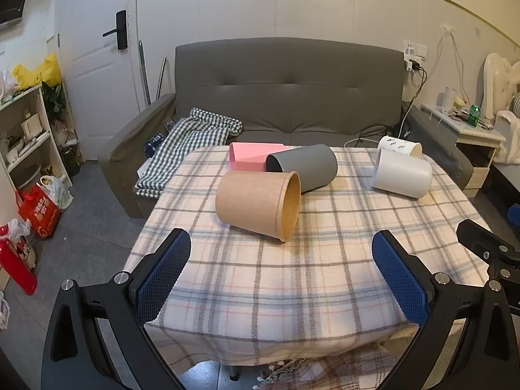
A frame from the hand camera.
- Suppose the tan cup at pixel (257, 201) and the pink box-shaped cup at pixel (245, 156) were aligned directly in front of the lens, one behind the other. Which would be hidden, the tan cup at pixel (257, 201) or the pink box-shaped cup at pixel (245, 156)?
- The pink box-shaped cup
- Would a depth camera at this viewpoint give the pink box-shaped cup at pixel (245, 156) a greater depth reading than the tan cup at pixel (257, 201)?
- Yes
